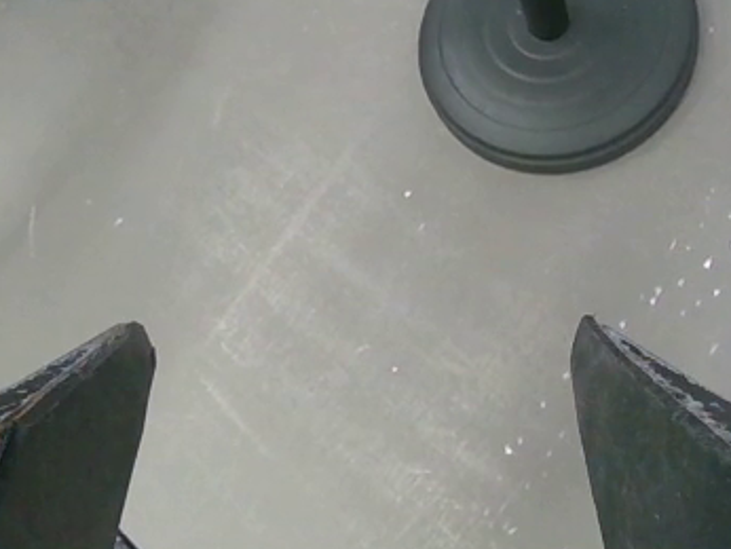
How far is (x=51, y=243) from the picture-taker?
0.405 meters

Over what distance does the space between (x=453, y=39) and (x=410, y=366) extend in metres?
0.136

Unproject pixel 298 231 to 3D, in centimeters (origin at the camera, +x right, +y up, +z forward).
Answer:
(-2.9, 1.9, 36.3)

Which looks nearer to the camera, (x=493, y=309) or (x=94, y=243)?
(x=493, y=309)

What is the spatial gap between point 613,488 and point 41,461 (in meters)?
0.081

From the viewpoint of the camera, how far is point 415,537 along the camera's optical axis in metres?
0.326

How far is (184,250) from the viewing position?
38.1cm

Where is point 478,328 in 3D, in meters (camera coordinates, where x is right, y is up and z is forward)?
(0.045, -0.021, 0.331)

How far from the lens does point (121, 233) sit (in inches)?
15.49

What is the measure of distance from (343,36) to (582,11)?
0.109 m

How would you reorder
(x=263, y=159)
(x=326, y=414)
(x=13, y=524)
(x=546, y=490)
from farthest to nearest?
(x=263, y=159) > (x=326, y=414) > (x=546, y=490) > (x=13, y=524)

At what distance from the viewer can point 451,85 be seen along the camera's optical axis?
1.104 feet

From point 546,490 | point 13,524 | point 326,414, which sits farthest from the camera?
point 326,414

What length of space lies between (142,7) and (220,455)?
22.4cm

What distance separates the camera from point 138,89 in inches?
15.91

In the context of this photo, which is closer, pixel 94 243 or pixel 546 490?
pixel 546 490

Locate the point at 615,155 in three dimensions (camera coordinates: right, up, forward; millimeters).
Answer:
(98, 47, 319)

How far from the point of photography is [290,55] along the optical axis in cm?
37.9

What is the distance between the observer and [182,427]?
1.201 feet

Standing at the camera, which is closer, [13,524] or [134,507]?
[13,524]

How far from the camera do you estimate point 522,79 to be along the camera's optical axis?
32.4 centimetres

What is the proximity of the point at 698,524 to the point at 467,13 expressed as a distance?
0.279 metres

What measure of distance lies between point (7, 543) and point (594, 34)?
0.942 feet
